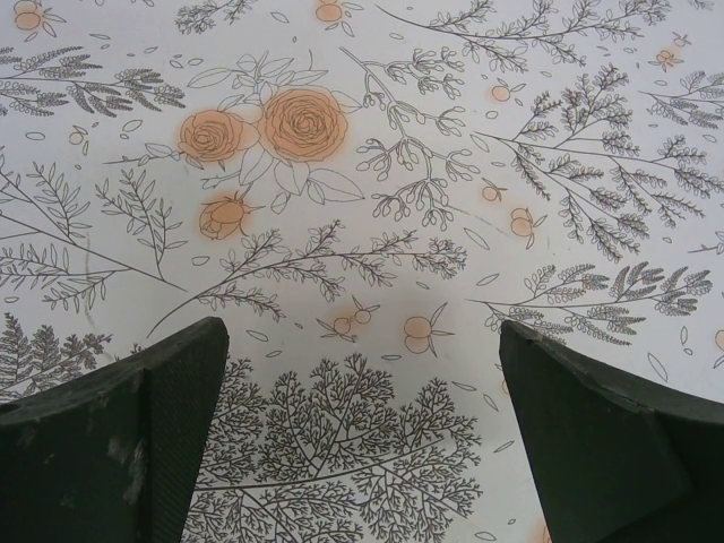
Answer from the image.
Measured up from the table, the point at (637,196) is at 0.000 m.
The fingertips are 0.028 m off the table.
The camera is 0.176 m above the table.
